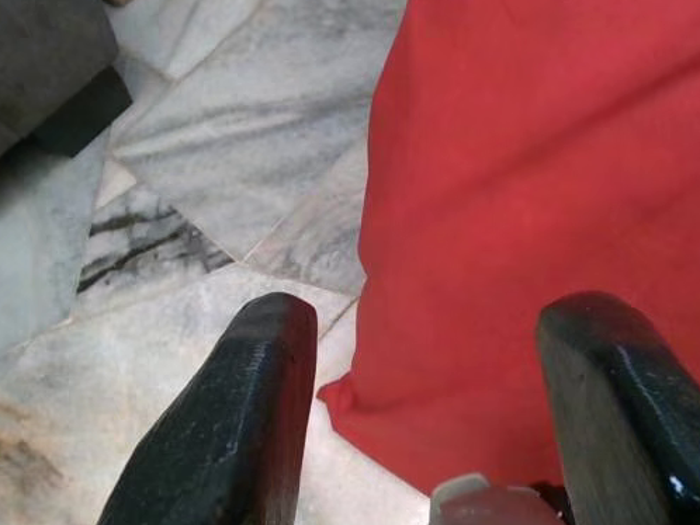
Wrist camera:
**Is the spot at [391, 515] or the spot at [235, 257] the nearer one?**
spot at [391, 515]

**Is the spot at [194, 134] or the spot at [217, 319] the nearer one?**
spot at [217, 319]

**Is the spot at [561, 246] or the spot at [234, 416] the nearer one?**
spot at [234, 416]

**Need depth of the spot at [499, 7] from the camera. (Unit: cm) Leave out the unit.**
25.4

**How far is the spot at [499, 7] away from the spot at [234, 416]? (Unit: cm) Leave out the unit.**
24.4

